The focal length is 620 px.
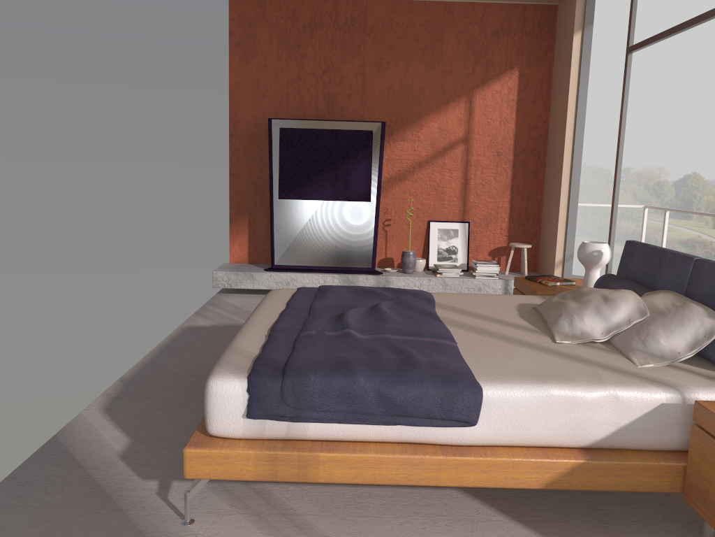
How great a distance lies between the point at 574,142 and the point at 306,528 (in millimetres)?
5038

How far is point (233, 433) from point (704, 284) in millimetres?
2366

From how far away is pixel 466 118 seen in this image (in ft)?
22.1

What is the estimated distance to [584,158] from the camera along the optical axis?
74.8ft

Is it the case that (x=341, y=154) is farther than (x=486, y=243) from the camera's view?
No

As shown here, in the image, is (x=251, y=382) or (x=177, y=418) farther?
(x=177, y=418)

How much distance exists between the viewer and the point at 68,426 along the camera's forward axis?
10.5 ft

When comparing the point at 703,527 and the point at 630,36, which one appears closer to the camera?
the point at 703,527

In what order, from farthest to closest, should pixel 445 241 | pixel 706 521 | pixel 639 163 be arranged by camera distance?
1. pixel 639 163
2. pixel 445 241
3. pixel 706 521

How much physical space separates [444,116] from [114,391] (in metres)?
4.55

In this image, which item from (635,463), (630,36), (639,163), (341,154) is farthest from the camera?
(639,163)

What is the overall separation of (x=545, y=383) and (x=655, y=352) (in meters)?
0.66

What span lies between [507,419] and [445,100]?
498 centimetres

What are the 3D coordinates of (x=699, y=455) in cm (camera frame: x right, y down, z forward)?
(122, 67, 222)

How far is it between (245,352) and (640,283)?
244 centimetres

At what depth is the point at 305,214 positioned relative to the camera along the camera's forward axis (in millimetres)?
6461

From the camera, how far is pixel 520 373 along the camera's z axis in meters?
2.49

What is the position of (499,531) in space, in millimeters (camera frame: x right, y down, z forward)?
(547, 1010, 2386)

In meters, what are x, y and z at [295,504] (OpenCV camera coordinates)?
(-0.25, 0.96, 2.53)

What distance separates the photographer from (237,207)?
6.90m

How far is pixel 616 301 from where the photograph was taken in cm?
303

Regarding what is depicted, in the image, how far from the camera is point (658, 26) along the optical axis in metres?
20.8

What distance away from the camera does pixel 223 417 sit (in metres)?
2.37
